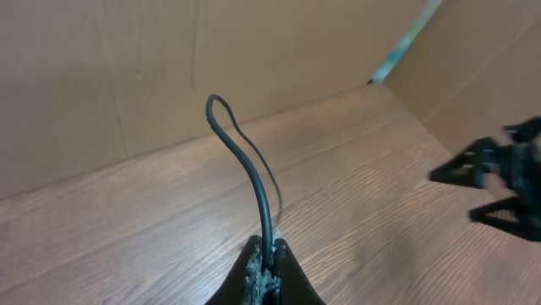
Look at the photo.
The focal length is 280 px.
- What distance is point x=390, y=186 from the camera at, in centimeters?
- 76 centimeters
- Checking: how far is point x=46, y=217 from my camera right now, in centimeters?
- 51 centimeters
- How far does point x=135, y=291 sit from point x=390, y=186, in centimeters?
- 65 centimeters
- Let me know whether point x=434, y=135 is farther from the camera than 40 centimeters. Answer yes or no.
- yes
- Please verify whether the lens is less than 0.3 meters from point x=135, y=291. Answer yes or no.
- no
